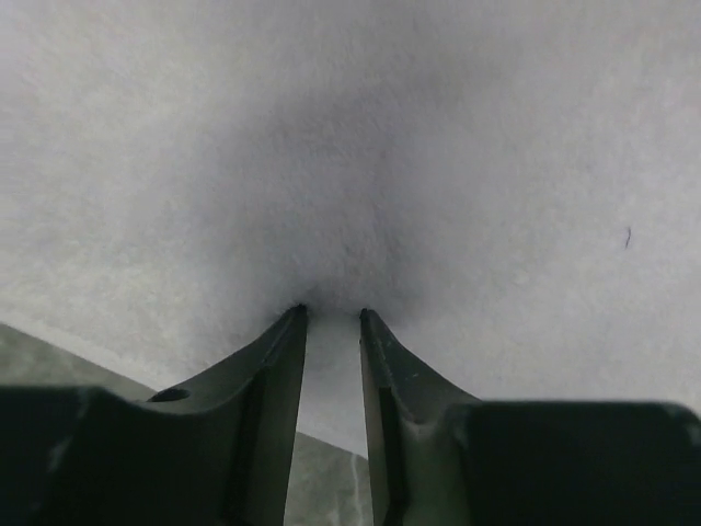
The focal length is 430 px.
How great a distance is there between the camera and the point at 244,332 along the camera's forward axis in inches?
5.99

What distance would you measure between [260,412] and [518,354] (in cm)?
14.2

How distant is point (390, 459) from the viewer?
63 millimetres

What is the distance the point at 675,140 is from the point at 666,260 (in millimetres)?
50

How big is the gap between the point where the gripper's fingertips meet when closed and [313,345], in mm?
17

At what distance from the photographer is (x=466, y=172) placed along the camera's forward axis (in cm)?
13.7

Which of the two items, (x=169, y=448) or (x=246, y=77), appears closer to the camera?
(x=169, y=448)

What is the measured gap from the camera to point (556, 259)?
16.1 cm

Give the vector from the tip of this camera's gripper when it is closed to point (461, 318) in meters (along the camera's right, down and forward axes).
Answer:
(0.050, 0.003, 0.018)

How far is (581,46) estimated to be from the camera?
4.86 inches

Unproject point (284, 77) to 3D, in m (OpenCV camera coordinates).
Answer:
(-0.017, -0.051, 0.115)

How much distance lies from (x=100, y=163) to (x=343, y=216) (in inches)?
2.80

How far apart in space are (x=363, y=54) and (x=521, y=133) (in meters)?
0.056

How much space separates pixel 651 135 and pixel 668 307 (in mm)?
85

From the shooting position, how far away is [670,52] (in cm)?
12.9

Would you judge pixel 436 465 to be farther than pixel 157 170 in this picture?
No

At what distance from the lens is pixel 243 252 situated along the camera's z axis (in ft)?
0.452

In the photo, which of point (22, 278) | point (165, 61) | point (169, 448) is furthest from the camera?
point (22, 278)

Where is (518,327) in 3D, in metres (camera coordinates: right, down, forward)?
(0.070, 0.025, 0.177)

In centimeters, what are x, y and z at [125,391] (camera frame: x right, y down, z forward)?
(-7.8, 4.4, 14.8)

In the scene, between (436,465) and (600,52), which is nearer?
(436,465)

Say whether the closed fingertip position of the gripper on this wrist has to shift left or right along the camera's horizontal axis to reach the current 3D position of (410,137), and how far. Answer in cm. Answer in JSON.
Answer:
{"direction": "right", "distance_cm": 2.4}

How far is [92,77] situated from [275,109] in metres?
0.046

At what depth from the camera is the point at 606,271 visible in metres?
0.167

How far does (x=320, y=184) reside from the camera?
0.430ft

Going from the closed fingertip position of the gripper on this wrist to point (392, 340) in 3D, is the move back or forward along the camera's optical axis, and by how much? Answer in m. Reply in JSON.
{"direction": "back", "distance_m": 0.038}

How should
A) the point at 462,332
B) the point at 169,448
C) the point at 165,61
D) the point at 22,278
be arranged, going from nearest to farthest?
1. the point at 169,448
2. the point at 165,61
3. the point at 22,278
4. the point at 462,332
